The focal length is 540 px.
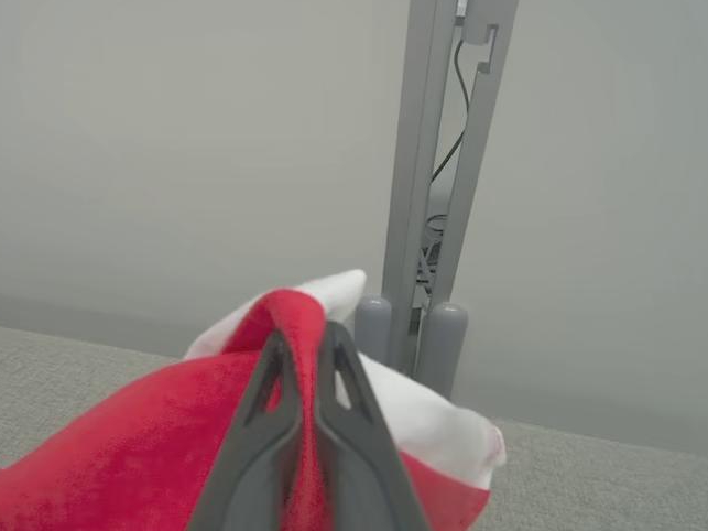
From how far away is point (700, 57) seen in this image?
14.92 inches

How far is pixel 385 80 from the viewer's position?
41.3cm

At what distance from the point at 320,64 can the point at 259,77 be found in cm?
5.2

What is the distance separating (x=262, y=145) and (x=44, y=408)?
11.08 inches

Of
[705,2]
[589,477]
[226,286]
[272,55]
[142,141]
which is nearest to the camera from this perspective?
[589,477]

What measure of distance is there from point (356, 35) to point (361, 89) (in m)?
0.04

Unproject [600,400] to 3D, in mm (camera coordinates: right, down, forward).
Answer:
(232, 128, 530)

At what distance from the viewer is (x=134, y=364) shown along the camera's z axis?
293mm

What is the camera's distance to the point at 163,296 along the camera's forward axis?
55.9cm

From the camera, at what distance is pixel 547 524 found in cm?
22.4

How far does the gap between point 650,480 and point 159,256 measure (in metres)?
0.45

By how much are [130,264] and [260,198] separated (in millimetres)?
169

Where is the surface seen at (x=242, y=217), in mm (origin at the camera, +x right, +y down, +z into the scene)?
(-105, -45, 503)

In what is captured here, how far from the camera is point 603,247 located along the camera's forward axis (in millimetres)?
458

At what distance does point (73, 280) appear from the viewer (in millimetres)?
563

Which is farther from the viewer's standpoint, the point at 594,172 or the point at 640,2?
the point at 594,172

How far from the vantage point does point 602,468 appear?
0.26 m

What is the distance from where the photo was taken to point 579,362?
1.695 ft

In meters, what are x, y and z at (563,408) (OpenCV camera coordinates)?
(0.200, 0.138, 0.537)

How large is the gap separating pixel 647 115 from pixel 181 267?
1.375 feet

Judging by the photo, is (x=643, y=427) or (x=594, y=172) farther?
(x=643, y=427)

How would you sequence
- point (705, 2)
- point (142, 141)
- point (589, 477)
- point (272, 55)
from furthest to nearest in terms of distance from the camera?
point (142, 141), point (272, 55), point (705, 2), point (589, 477)

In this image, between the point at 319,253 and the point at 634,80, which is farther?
the point at 319,253
